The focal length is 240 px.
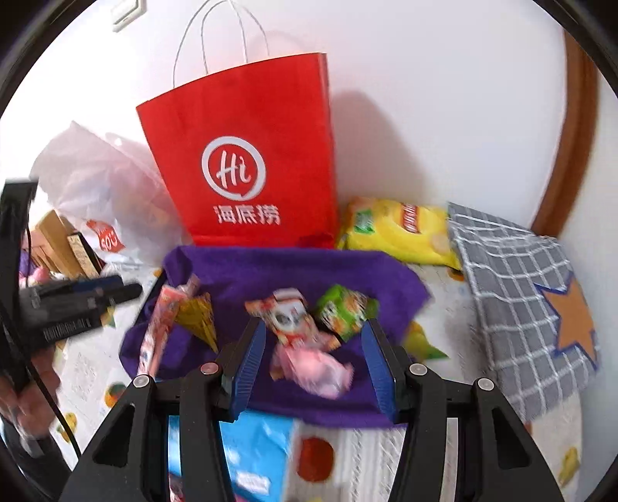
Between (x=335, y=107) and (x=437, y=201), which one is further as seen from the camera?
(x=437, y=201)

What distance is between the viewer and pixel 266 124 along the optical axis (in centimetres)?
20.4

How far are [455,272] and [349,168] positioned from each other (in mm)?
232

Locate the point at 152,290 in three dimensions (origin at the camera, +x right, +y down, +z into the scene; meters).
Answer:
(-0.239, 0.042, 0.293)

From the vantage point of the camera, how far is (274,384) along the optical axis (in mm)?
228

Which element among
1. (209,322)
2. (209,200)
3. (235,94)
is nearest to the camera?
(235,94)

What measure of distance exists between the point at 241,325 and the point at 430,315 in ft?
0.78

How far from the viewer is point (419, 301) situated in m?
0.26

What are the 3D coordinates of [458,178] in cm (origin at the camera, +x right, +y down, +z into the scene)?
(25.1, -14.6, 33.9)

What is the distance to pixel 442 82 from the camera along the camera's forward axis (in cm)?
23.4

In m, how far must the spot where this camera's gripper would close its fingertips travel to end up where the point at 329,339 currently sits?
0.13

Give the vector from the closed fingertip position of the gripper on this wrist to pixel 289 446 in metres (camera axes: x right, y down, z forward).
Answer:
(-0.020, 0.104, 0.013)

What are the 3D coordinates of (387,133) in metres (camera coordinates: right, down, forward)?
(0.111, -0.196, 0.310)

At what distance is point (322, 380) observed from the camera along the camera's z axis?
0.20m

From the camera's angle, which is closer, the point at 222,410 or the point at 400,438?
the point at 222,410

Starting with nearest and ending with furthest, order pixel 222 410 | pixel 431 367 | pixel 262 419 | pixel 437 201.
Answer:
pixel 222 410 < pixel 262 419 < pixel 431 367 < pixel 437 201

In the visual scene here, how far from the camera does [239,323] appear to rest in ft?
0.93

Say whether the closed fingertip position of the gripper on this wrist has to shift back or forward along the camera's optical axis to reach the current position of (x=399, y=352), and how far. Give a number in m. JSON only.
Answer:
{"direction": "back", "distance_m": 0.044}

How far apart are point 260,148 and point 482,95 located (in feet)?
1.14

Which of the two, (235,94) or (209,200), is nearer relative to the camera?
(235,94)

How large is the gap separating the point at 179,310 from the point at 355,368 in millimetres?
209

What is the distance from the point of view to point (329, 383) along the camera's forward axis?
0.651 feet

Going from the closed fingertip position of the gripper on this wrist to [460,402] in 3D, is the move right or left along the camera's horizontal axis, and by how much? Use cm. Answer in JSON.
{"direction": "right", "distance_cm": 4.8}

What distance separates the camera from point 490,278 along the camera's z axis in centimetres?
24.0

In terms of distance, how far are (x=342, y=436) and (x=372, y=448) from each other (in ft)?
0.11

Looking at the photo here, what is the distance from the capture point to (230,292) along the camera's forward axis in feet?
1.04

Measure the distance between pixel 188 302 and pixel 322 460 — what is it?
0.737 feet
